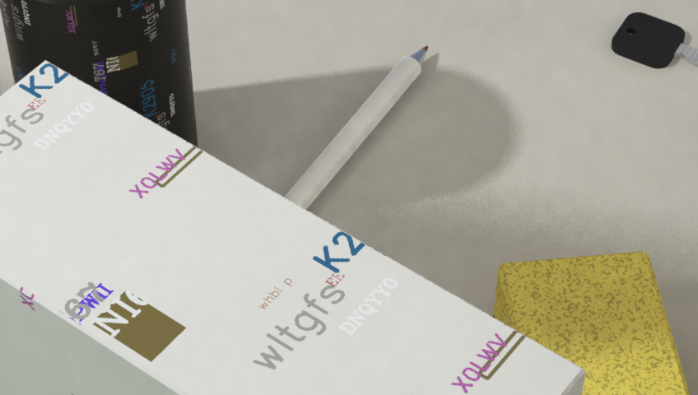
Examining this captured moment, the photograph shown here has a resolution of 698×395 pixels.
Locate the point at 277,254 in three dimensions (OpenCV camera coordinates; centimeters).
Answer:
(-1.7, 1.4, 42.8)

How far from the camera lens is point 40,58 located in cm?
64.8

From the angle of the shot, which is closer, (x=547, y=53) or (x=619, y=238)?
(x=619, y=238)

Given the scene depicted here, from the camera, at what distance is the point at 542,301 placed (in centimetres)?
64.0

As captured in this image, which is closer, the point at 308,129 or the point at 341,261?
the point at 341,261

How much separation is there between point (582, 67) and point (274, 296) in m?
0.382

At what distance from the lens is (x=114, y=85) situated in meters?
0.655

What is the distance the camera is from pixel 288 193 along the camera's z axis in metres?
0.711

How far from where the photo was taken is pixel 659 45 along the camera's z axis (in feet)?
2.552

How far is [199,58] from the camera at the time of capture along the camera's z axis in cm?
77.6

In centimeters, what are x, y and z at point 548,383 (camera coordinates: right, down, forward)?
(4.6, 4.3, 40.3)

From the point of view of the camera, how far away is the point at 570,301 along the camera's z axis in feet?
2.100

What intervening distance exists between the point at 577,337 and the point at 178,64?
0.184m

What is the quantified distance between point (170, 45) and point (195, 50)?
0.118m

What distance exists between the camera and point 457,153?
2.423ft

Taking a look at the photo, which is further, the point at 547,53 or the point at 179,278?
the point at 547,53

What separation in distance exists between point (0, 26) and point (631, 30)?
0.926 ft
